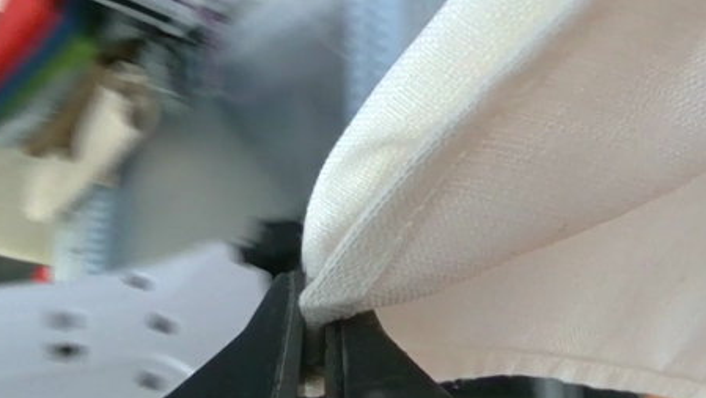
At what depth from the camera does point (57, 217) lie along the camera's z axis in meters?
0.69

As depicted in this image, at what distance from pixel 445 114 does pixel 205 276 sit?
0.13 metres

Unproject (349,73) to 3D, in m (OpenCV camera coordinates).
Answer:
(-0.003, -0.080, 0.436)

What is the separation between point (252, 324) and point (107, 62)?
1.631 feet

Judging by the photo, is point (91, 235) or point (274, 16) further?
point (91, 235)

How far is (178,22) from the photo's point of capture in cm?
55.3

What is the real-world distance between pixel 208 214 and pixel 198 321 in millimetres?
306

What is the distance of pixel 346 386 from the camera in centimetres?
8.6

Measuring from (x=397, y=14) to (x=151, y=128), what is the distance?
259 millimetres

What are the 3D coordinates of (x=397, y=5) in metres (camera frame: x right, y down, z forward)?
(0.026, -0.118, 0.418)

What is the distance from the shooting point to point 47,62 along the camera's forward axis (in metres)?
0.53

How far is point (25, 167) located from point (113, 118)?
241 mm

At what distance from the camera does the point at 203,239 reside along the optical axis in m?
0.51

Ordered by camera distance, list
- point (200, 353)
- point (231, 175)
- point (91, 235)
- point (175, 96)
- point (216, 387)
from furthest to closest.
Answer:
1. point (91, 235)
2. point (175, 96)
3. point (231, 175)
4. point (200, 353)
5. point (216, 387)

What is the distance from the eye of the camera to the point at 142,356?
202mm

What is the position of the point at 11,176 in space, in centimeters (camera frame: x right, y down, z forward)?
(-37.2, -2.4, 71.6)

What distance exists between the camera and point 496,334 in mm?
160

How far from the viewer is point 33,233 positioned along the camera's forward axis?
0.71 metres

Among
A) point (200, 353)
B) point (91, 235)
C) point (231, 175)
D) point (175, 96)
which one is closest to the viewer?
point (200, 353)

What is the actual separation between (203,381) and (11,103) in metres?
0.57

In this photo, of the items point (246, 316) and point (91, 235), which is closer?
point (246, 316)

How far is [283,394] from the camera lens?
83 millimetres

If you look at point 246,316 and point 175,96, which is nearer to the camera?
point 246,316
